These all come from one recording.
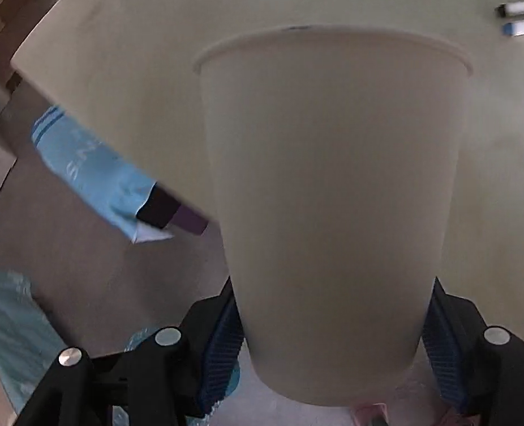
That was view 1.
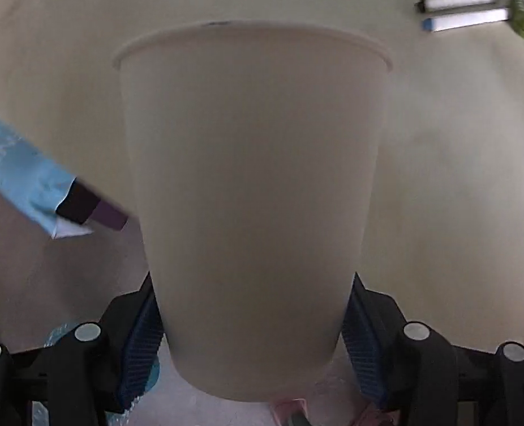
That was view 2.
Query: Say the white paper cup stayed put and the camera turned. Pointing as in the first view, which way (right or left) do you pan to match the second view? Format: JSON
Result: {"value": "right"}
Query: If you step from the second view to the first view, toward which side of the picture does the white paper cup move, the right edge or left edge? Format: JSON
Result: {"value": "right edge"}
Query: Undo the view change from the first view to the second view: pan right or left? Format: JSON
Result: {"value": "left"}
